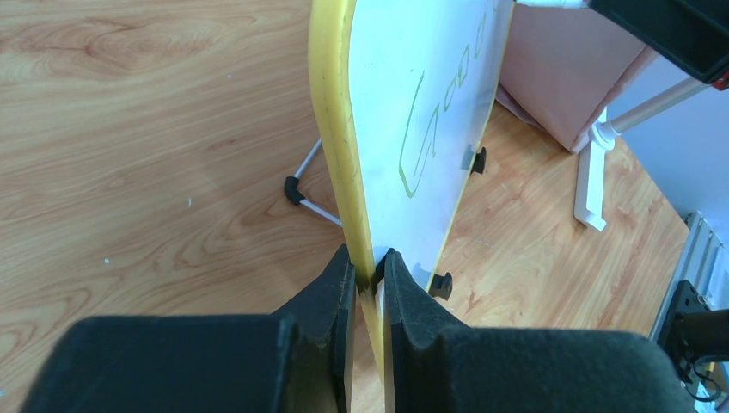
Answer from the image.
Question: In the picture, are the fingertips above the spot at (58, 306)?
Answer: yes

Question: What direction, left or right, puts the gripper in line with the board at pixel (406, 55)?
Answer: right

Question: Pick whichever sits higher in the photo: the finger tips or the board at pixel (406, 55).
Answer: the board at pixel (406, 55)

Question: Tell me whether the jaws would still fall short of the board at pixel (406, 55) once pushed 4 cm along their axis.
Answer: no

